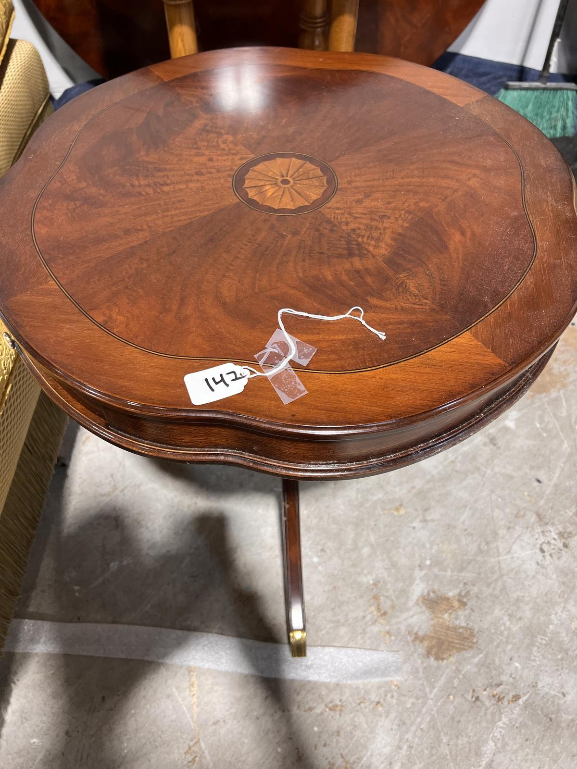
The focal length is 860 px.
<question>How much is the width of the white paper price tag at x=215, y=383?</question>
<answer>Roughly 0.026 meters.</answer>
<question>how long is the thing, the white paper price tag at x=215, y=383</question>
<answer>It's 0.049 meters long.</answer>
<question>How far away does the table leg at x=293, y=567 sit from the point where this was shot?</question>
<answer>It's about 0.972 meters away.</answer>
